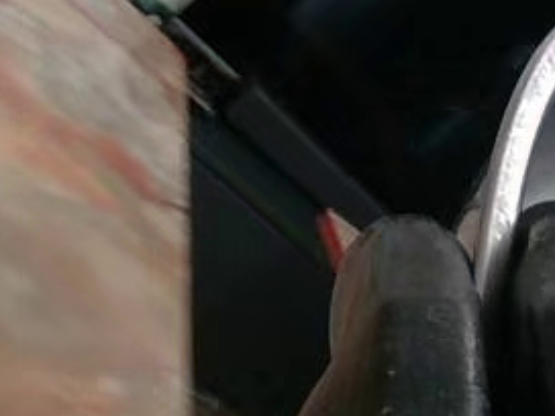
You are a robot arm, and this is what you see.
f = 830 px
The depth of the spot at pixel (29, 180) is 46 cm.
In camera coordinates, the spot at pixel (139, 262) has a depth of 49 cm.
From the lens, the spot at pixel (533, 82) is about 11 cm away.
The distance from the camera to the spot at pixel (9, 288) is 38 cm.
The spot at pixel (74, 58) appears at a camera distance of 66 cm.
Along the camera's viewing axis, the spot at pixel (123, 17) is 85 cm out.
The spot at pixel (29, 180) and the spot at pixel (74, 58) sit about 22 cm from each other.
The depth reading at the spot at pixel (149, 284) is 48 cm.
